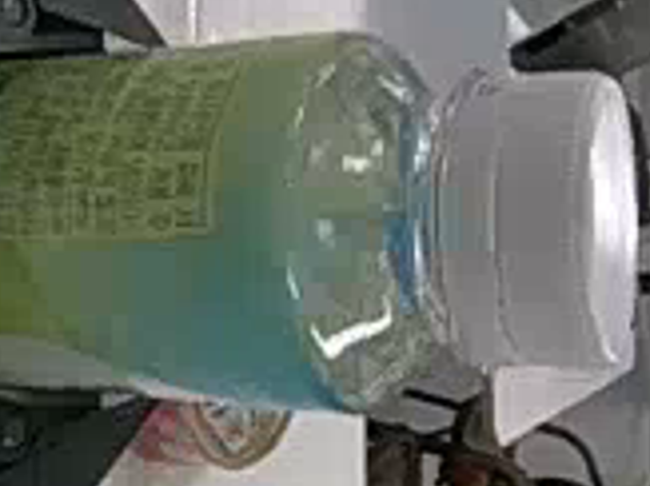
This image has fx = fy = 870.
Q: Which is further into the scene, point (281, 17) or the bottle at pixel (125, 221)?
A: point (281, 17)
Q: Find a white cap. Give the pixel, then the depth in millimeters.
A: (544, 221), 104 mm
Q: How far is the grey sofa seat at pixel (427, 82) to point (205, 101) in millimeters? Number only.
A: Not found
